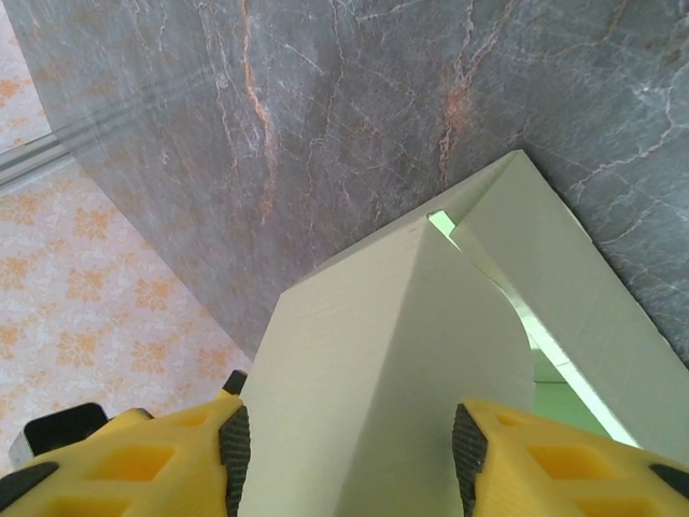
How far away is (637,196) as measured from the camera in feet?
0.381

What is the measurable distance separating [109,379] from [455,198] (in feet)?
2.096

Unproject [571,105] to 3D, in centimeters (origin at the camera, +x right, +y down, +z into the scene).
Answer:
(6.0, -4.1, 11.3)

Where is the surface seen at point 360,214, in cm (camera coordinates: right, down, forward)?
(0.6, -2.0, 21.1)

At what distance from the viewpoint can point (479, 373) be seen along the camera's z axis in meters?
0.105

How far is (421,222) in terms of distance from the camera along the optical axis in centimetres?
11.4

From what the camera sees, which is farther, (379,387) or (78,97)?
(78,97)

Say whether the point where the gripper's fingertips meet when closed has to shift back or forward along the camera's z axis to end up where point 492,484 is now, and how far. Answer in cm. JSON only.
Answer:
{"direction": "back", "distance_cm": 2.5}

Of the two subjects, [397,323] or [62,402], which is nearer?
[397,323]

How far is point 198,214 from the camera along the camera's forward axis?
372 mm

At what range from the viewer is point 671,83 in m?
0.096

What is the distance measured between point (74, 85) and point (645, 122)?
1.481 feet

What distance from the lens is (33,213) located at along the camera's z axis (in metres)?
0.605

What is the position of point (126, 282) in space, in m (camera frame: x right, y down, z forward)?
(-0.339, 0.042, 0.638)

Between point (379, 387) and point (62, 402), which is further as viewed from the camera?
point (62, 402)

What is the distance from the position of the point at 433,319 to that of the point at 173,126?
0.865 ft

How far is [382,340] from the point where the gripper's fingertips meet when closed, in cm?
1.8

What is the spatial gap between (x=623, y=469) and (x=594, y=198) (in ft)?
0.284

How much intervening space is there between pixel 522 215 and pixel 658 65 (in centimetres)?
4.5

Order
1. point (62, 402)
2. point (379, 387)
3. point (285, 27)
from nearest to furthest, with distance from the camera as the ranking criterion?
point (379, 387) < point (285, 27) < point (62, 402)

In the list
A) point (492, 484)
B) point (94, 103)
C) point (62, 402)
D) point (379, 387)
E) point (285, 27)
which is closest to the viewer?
point (492, 484)

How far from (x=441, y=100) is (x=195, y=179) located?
24.1 centimetres

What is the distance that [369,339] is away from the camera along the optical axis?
0.105 meters

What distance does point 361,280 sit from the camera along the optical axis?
0.428ft

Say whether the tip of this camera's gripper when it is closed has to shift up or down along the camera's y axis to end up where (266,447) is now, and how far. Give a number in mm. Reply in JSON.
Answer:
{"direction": "down", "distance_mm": 23}

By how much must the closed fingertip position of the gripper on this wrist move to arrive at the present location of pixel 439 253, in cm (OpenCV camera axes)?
(2.3, -3.6, 1.6)

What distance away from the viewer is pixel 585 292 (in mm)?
121
